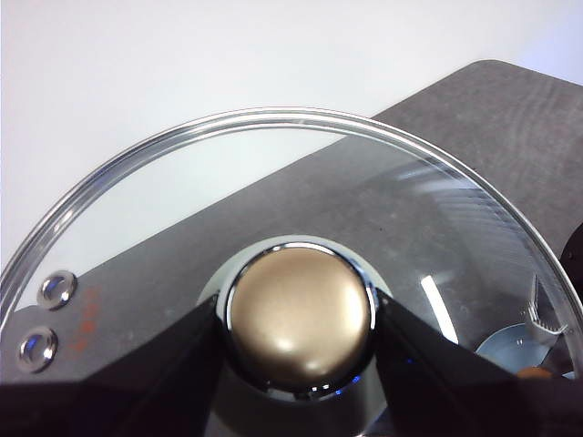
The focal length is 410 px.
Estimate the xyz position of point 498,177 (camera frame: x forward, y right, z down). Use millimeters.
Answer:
(750, 362, -76)

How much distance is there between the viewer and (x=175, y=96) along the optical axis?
2.319 ft

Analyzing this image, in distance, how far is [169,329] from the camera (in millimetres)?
107

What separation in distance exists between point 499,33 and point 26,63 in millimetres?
1026

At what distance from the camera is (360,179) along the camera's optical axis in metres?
0.813

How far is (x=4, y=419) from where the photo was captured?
5.6 cm

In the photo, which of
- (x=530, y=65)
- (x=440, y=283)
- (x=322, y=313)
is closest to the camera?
(x=322, y=313)

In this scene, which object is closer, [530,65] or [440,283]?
[440,283]

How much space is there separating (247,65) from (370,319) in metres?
0.715

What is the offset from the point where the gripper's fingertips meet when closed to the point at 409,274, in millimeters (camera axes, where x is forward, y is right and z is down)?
(502, 171, 58)

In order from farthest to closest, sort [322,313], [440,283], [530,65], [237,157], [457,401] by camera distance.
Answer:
1. [530,65]
2. [237,157]
3. [440,283]
4. [322,313]
5. [457,401]

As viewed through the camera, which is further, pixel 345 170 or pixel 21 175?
pixel 345 170

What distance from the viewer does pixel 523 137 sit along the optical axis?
81.6 centimetres

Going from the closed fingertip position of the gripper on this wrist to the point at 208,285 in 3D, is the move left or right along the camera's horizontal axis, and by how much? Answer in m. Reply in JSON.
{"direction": "left", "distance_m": 0.028}

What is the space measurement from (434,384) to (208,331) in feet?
0.179

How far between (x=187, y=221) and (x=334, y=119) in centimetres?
69.0

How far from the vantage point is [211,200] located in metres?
0.874

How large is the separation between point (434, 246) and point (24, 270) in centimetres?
59.4

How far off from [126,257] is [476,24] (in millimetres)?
943

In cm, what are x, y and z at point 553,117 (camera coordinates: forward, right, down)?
(83.9, 51.5, -20.5)

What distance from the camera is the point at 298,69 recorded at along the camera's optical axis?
2.633 ft

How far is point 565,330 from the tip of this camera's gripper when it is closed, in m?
0.106

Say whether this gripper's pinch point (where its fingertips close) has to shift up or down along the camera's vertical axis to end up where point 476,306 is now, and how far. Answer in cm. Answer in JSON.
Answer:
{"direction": "down", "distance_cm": 9.4}

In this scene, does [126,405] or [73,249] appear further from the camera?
[73,249]

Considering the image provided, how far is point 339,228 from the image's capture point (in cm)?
73.2

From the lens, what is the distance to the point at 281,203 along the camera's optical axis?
2.668 ft

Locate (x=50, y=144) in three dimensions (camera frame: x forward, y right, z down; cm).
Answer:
(64.8, -38.6, -11.7)
